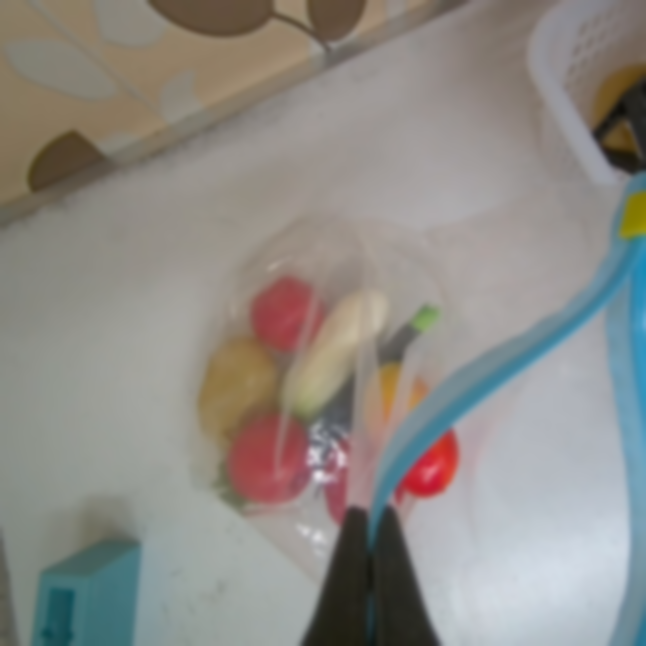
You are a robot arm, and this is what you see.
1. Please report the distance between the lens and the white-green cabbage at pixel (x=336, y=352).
Close to 0.278 m.
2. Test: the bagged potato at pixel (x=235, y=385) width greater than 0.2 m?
No
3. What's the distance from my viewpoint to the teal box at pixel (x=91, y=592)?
Approximately 0.282 m.
